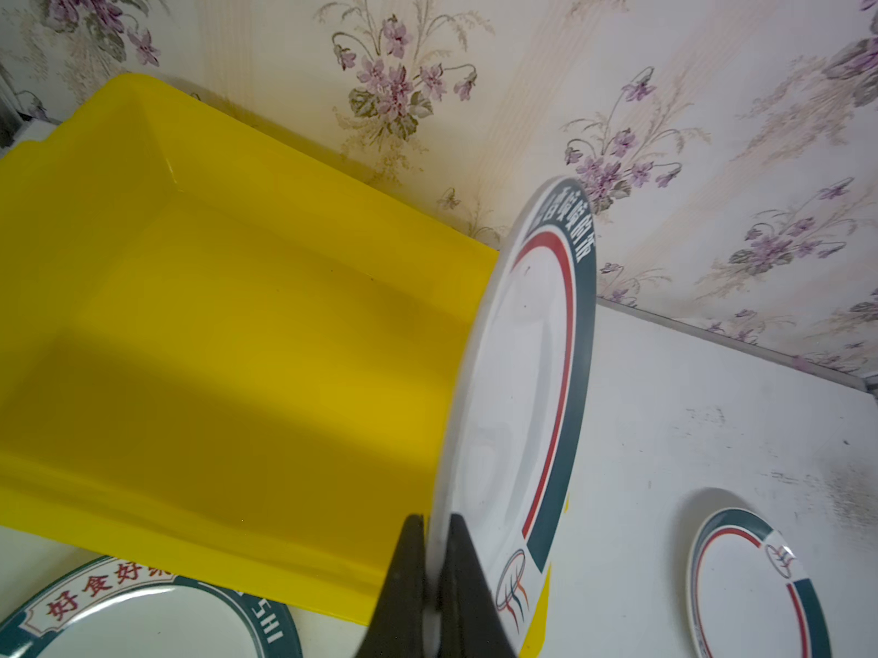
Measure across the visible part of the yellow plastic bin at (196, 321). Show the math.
Actual span ≈ 25.0 cm
Edges: (121, 556), (240, 124)
Span in pixels = sqrt((240 - 121)^2 + (556 - 124)^2) = 448 px
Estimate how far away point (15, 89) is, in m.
0.316
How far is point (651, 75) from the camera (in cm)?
28.7
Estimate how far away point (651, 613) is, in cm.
33.7
